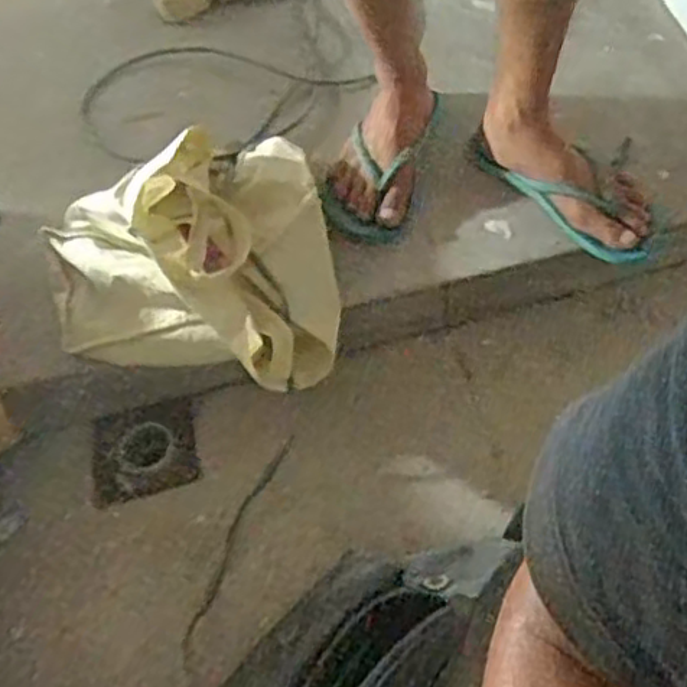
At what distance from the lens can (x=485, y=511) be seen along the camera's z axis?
880mm

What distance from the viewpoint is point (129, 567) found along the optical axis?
88.7 cm

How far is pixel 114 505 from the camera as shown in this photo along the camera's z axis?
925 millimetres

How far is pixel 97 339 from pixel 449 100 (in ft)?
1.69

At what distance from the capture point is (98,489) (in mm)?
926

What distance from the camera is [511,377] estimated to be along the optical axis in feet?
3.13

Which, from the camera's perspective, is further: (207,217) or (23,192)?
(23,192)

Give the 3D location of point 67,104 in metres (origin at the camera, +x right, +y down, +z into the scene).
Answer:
(-0.355, -0.313, 1.126)

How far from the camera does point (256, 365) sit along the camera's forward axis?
2.842 ft

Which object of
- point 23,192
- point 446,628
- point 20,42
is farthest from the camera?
point 20,42

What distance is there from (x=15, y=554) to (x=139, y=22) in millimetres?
697

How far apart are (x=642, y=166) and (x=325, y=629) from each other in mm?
619

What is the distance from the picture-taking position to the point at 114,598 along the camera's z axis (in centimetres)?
87.0

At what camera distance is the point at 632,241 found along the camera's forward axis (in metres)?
0.90

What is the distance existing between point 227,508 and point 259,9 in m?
0.69

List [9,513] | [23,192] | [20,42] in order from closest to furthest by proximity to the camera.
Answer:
[9,513] → [23,192] → [20,42]

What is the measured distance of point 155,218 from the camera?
89.2cm

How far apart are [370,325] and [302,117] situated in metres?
0.29

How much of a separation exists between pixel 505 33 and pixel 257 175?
315mm

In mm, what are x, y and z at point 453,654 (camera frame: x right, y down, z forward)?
(94, 255, 734)

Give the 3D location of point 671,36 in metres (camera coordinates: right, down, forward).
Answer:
(0.457, -0.428, 1.102)

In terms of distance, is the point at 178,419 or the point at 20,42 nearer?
the point at 178,419

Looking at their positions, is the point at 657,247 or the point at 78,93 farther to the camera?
the point at 78,93
